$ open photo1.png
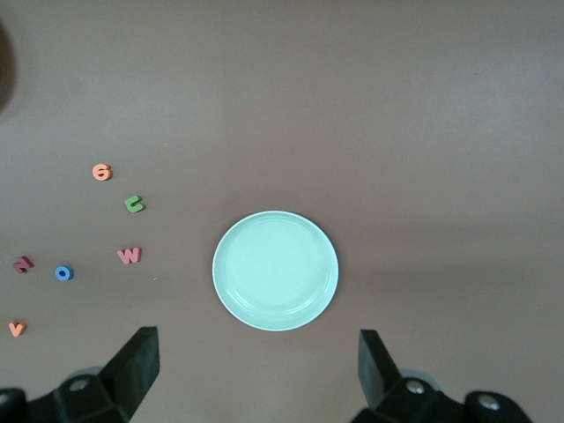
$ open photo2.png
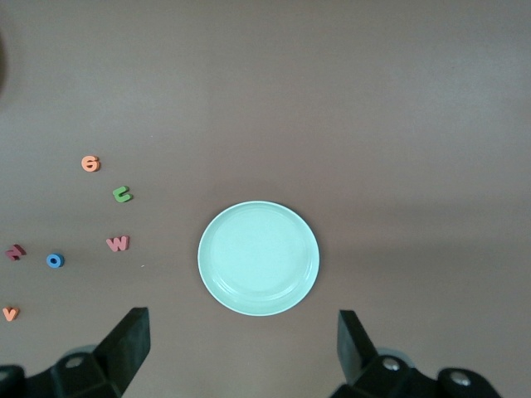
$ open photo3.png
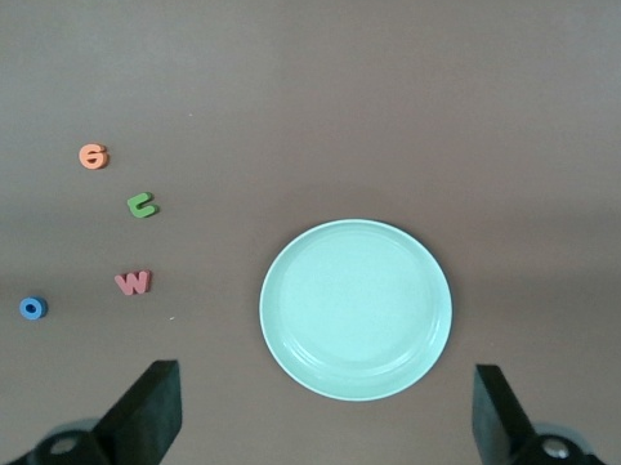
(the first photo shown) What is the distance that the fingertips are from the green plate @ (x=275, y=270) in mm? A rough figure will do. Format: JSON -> {"value_mm": 392}
